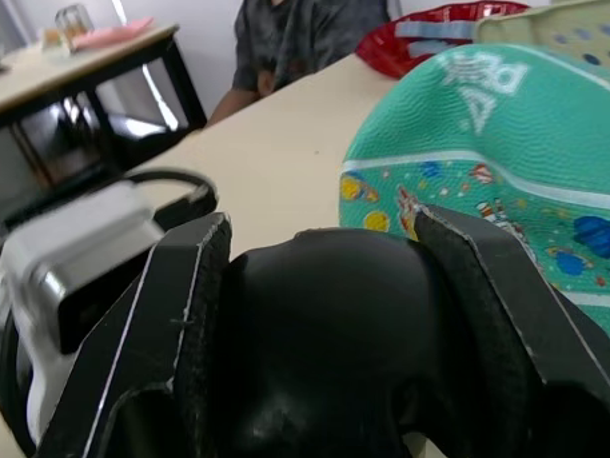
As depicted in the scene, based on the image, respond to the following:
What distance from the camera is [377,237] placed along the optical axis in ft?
0.277

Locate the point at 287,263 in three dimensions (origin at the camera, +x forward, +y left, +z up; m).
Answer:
(0.079, 0.003, -0.005)

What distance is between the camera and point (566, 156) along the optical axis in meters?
0.209

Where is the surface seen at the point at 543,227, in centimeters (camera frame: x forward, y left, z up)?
(22.4, -10.0, 0.1)

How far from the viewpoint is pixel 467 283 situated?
2.92 inches

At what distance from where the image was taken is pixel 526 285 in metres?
0.068

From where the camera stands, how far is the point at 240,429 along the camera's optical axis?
67mm

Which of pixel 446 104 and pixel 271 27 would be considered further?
pixel 271 27

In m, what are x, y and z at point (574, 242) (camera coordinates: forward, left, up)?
(0.216, -0.108, -0.005)

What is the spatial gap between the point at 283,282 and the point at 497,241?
3.1 cm

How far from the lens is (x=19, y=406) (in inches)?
8.09

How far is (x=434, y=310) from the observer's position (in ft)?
0.239

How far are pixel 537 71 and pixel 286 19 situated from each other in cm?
107.9

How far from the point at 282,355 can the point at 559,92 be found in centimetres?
19.1

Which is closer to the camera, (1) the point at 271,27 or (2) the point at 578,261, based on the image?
(2) the point at 578,261

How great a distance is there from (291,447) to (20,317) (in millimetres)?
136

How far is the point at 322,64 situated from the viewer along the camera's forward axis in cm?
110.8

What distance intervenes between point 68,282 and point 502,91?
0.615ft

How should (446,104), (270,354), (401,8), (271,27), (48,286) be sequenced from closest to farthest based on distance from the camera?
1. (270,354)
2. (48,286)
3. (446,104)
4. (401,8)
5. (271,27)

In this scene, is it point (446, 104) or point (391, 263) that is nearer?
point (391, 263)

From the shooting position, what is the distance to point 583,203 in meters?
0.207

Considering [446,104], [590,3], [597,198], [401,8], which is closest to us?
[597,198]

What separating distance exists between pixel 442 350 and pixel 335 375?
14 millimetres
